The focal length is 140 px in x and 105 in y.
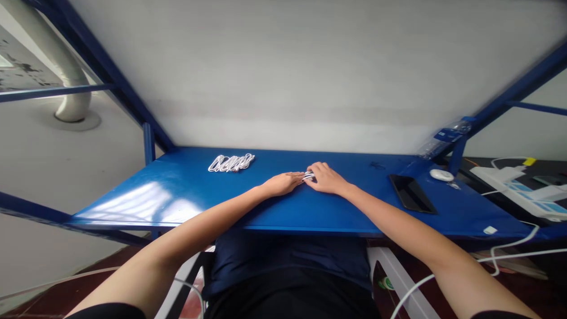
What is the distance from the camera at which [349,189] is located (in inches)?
15.01

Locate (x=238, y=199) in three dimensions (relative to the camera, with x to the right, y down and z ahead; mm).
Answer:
(-105, 123, 343)

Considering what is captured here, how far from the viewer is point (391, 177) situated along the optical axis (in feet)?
1.619

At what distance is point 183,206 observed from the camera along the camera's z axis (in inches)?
33.71

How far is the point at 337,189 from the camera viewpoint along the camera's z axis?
1.272ft

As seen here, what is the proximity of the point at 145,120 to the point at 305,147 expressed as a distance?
60.3cm

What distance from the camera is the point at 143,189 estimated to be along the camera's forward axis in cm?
61.7

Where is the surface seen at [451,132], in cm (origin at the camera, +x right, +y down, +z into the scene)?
(61.7, -12.9, 50.9)

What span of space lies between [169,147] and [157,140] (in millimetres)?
54

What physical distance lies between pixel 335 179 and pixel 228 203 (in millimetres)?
288

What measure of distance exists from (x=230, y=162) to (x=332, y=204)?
0.386m

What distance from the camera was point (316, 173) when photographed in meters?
0.411

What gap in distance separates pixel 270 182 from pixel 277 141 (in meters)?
0.240

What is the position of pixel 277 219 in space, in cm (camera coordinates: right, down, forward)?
(-1.5, 19.6, 35.8)

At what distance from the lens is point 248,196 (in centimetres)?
34.7

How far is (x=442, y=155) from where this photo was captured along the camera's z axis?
2.032 feet

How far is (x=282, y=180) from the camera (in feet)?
1.313
